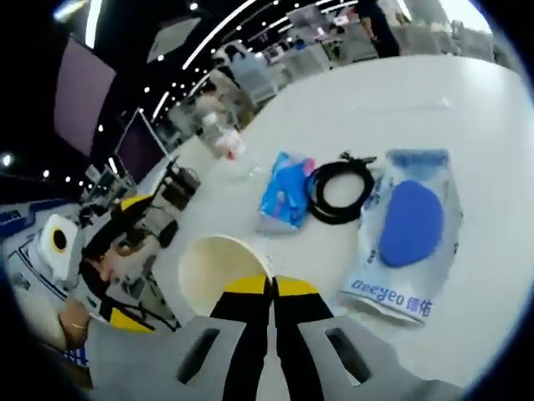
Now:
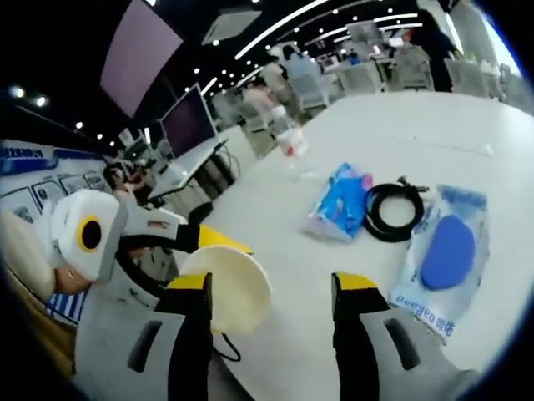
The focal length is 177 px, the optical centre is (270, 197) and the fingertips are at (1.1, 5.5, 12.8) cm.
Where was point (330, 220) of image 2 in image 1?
[271, 215]
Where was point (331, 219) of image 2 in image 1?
[272, 214]
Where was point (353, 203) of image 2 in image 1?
[295, 192]
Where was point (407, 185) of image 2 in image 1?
[352, 160]
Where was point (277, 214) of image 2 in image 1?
[230, 218]
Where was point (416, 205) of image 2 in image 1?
[365, 179]
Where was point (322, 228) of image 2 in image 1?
[265, 225]
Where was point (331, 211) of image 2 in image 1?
[271, 206]
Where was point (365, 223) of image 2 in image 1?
[312, 209]
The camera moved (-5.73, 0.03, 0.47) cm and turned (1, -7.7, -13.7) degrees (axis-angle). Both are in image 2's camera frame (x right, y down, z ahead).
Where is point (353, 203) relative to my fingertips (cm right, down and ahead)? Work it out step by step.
Match in image 1: (295, 192)
Lens distortion: too large to triangulate
Depth by eye ≈ 25.3 cm
Right of the camera ≈ 12.8 cm
Down from the camera ≈ 1.0 cm
Offset = (right, down, depth) - fingertips = (12.8, 1.0, 25.3) - (1.1, 5.5, 12.8) = (11.7, -4.5, 12.5) cm
If I closed now, would that point be between the fingertips? no
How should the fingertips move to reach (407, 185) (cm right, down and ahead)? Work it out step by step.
Match in image 1: (352, 160)
Lens distortion: too large to triangulate
Depth by eye ≈ 22.7 cm
Right of the camera ≈ 22.5 cm
Down from the camera ≈ -1.8 cm
Offset = (right, down, depth) - fingertips = (22.5, -1.8, 22.7) - (1.1, 5.5, 12.8) = (21.4, -7.3, 9.9) cm
If I closed now, would that point be between the fingertips? no
